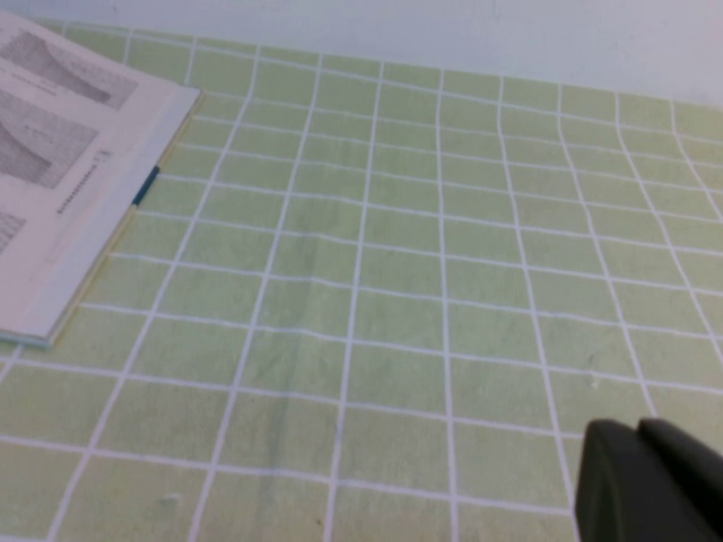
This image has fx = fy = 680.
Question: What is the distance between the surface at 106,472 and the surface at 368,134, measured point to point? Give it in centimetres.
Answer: 31

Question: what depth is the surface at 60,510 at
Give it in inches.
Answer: 10

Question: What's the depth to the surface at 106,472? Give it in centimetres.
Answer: 27

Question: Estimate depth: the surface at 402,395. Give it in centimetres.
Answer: 32

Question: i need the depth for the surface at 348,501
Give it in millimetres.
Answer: 271

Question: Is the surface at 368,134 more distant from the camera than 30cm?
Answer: Yes.

